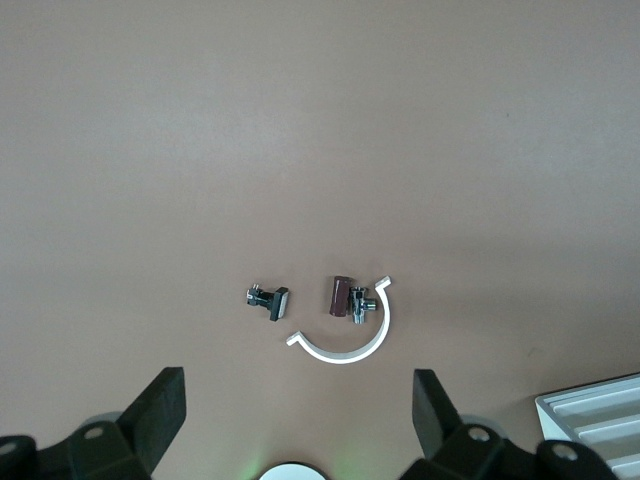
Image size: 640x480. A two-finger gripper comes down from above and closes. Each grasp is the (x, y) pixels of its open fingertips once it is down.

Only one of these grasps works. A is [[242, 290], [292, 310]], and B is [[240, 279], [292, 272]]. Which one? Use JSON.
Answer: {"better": "A", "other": "misses"}

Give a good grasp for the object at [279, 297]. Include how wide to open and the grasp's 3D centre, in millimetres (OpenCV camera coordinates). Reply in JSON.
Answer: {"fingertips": [[243, 301], [293, 300]], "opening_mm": 83, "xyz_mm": [-91, 94, 644]}

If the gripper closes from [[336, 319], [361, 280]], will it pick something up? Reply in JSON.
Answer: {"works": true}

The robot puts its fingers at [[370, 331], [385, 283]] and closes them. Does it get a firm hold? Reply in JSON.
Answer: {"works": false, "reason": "slips"}

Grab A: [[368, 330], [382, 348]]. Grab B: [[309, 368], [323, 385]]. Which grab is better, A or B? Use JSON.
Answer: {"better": "A", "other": "misses"}

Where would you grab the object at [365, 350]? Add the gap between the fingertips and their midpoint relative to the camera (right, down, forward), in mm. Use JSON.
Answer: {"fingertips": [[359, 332], [378, 359]], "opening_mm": 58, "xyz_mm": [76, 170, 649]}

